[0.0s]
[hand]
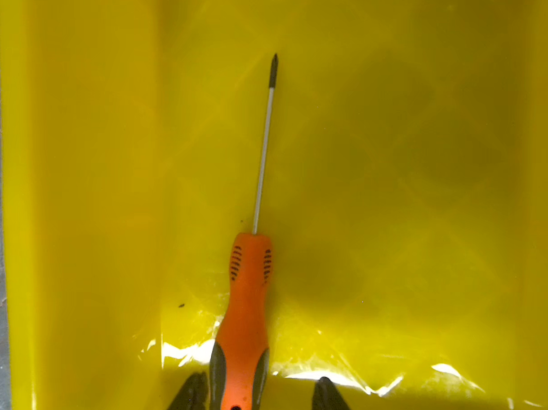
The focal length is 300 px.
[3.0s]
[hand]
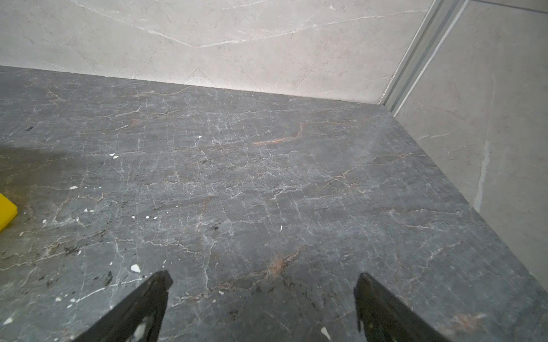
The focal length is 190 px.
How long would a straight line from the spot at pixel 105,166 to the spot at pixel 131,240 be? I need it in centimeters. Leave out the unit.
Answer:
10.5
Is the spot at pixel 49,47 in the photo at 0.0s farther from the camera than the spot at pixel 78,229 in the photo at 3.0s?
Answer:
no
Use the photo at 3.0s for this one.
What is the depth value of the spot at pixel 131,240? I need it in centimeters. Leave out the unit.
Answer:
17.3
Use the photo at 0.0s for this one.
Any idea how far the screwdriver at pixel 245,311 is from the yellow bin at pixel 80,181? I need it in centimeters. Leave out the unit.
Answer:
7.3
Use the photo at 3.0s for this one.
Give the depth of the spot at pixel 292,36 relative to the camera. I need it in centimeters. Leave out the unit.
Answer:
36.0
